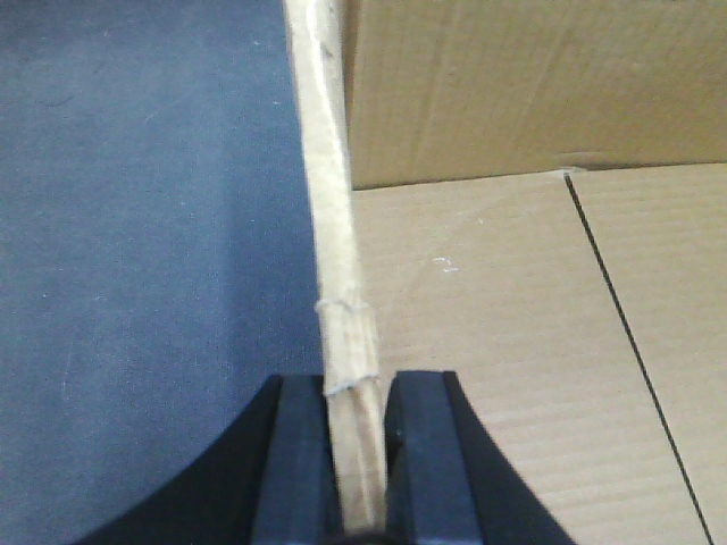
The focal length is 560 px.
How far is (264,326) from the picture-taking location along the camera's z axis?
439 mm

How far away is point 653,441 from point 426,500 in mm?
251

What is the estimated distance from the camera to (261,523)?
0.068 m

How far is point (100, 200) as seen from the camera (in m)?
0.546

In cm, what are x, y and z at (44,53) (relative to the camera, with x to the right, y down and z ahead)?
(-35.6, -22.7, 65.9)

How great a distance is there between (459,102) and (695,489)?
20.9 cm

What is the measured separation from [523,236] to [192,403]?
0.924ft

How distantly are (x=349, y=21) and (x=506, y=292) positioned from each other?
16.8 centimetres

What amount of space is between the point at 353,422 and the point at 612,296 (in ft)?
0.867

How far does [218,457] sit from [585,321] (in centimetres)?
26.4

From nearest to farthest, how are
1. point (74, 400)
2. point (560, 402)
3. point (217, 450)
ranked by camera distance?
point (217, 450) → point (560, 402) → point (74, 400)

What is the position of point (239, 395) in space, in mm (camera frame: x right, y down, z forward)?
(-85, 113, 431)

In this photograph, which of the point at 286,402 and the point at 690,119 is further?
the point at 690,119

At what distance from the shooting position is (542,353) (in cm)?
29.0

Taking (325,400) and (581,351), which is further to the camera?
(581,351)

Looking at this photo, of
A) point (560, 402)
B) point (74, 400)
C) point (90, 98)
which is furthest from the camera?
point (90, 98)

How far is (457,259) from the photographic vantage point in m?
0.311

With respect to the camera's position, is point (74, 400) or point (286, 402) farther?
point (74, 400)

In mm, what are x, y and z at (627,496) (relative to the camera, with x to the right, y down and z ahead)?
(126, 113, 257)

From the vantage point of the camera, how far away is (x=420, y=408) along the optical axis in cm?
9.0

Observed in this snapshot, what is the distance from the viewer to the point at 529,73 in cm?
25.2

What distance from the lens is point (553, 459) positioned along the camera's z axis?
0.266 metres

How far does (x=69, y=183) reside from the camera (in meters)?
0.557
